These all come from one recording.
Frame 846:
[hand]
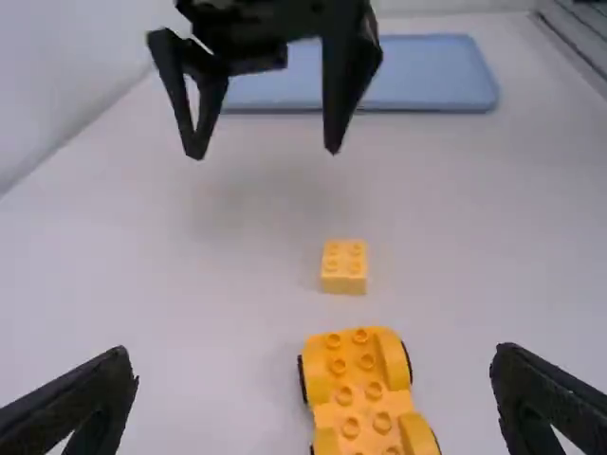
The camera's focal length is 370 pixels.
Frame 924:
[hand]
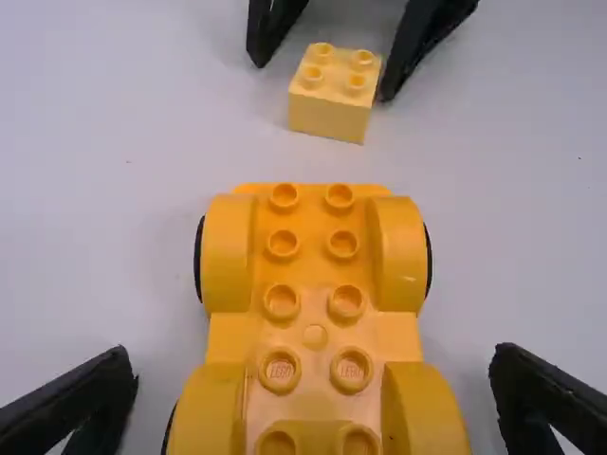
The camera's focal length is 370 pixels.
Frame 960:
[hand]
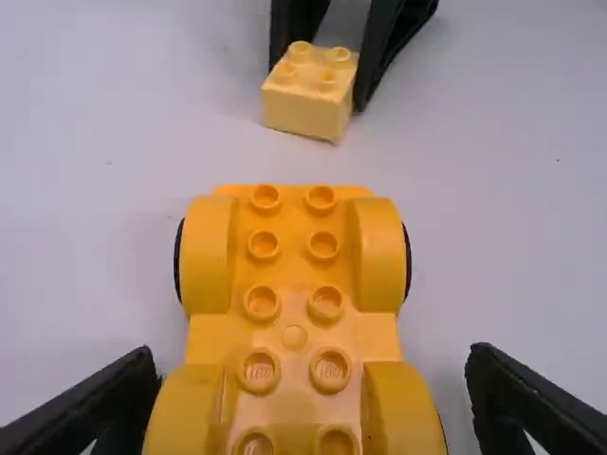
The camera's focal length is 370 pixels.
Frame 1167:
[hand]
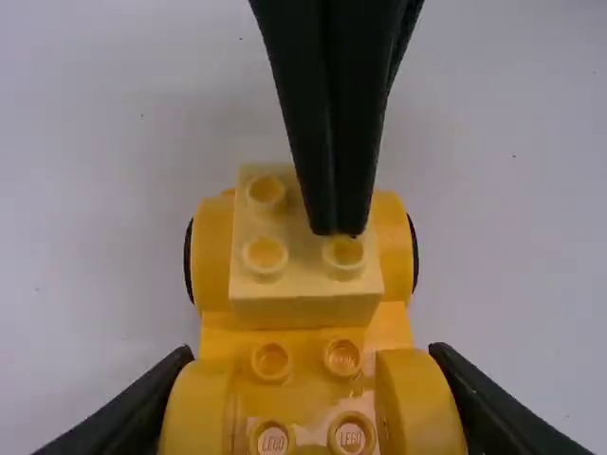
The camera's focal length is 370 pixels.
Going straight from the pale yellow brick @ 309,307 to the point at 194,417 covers 3.0 centimeters.
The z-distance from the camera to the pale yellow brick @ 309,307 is 8.0 centimeters.
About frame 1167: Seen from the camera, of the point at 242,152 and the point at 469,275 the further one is the point at 242,152.
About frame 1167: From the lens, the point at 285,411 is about 7.8 centimeters away.
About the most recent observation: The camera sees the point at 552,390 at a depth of 10.2 centimeters.
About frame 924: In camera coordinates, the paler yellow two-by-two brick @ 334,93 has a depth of 14.2 centimeters.
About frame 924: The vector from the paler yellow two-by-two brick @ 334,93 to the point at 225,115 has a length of 5.0 centimeters.
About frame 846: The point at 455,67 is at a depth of 54.3 centimeters.
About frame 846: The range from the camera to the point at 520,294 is 25.7 centimeters.
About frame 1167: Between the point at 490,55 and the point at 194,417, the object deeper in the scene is the point at 490,55.
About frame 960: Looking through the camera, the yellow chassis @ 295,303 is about 9.2 centimeters away.
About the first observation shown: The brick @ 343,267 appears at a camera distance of 26.0 centimeters.
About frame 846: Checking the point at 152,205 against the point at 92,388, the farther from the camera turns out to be the point at 152,205.
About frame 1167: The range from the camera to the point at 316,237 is 8.2 centimeters.
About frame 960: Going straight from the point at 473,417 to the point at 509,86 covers 16.1 centimeters.
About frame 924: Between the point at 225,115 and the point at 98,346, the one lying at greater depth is the point at 225,115.
